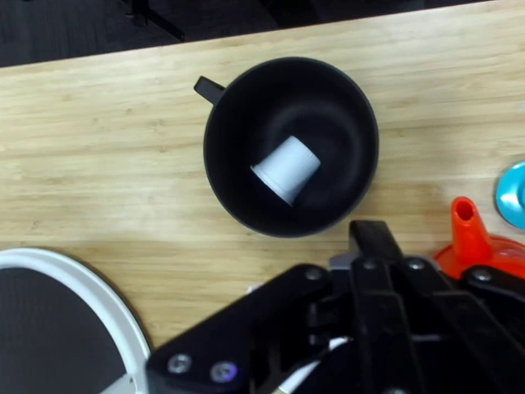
Operator: What does the white cup measure across? Round it.
Robot: 5 cm.
Operator: Compute the norm of the vector from the black bowl near x=326, y=109 to the white cup near x=288, y=168. Round it.
Robot: 7 cm.
